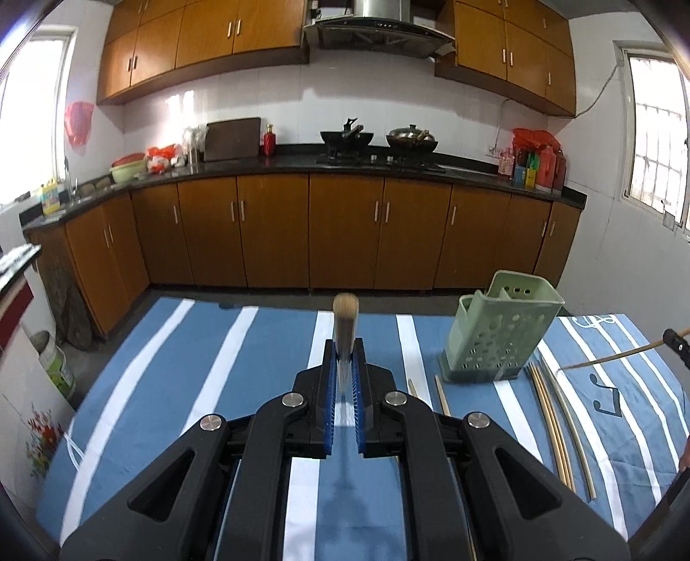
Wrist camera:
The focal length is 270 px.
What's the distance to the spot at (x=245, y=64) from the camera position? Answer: Roughly 4.0ft
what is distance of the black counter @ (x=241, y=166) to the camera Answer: Roughly 4.2ft
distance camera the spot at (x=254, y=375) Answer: Roughly 1.1ft
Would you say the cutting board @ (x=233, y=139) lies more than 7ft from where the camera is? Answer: No
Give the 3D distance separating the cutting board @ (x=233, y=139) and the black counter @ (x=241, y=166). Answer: Roughly 1.6ft
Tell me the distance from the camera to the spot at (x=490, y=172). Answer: Roughly 5.7ft
